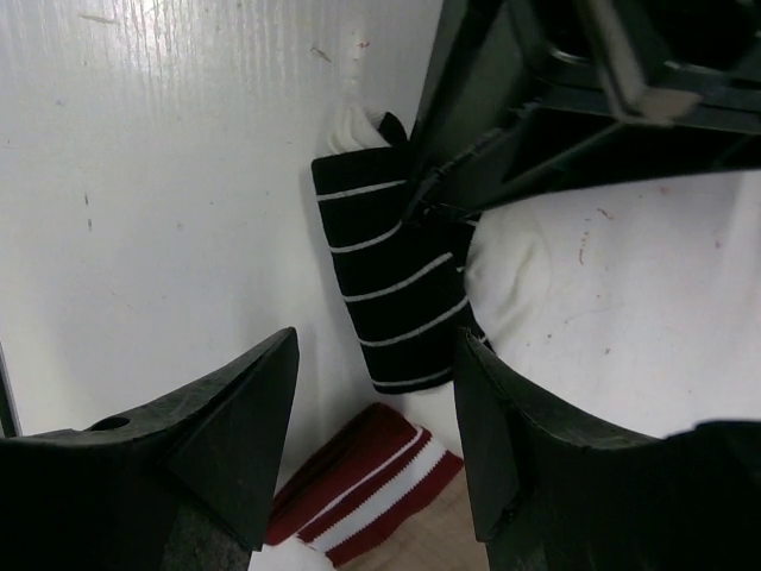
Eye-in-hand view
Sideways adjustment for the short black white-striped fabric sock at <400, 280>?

Right: 8 mm.

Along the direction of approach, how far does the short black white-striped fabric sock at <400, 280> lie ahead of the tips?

15 mm.

